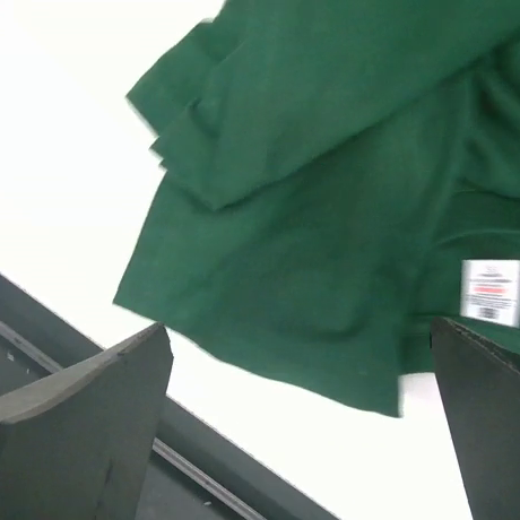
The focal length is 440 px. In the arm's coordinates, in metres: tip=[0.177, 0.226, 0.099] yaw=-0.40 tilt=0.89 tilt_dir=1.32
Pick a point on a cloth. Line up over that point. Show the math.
Cloth: pixel (352, 147)
Going straight down, the gripper lands at: (330, 310)
Error right in the image ≈ 0.012 m
Error up in the image ≈ 0.083 m
Image right, in the arm's axes = (cos(yaw), sin(yaw)) = (cos(-0.40), sin(-0.40)) = (0.921, -0.389)
Image up, in the arm's axes = (-sin(yaw), cos(yaw)) = (0.389, 0.921)
Move = error right · image right + error up · image up = 0.012 · (0.921, -0.389) + 0.083 · (0.389, 0.921) = (0.043, 0.072) m
Goal = tip + move = (0.177, 0.226) + (0.043, 0.072) = (0.220, 0.298) m
Length of the move = √(0.043² + 0.072²) = 0.084 m
Lined up to begin with (within 0.02 m)? 0.084 ≥ 0.02, so no
